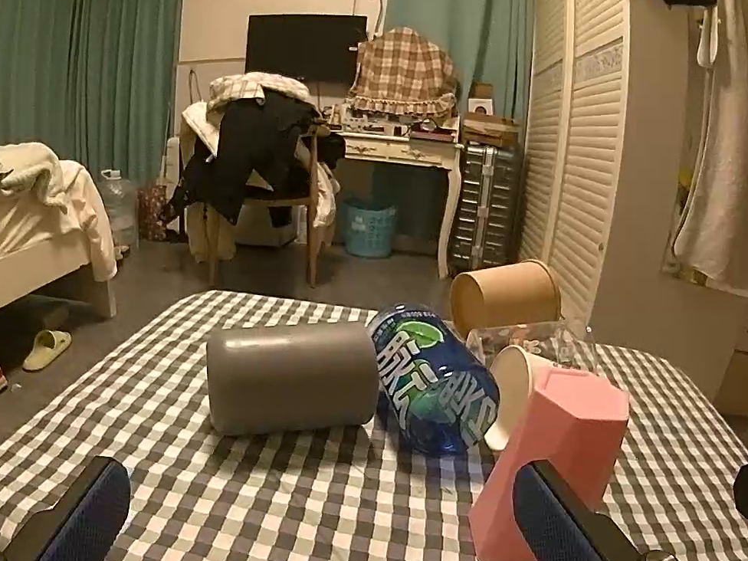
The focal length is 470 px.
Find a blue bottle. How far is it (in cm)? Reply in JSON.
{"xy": [441, 393], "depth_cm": 27.0}
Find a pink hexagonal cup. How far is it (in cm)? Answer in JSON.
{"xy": [565, 414], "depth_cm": 17.6}
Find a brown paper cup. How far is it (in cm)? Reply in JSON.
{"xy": [513, 293], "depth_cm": 42.1}
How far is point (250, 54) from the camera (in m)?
2.546
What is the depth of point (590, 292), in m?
1.275
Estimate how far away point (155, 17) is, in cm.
263.7
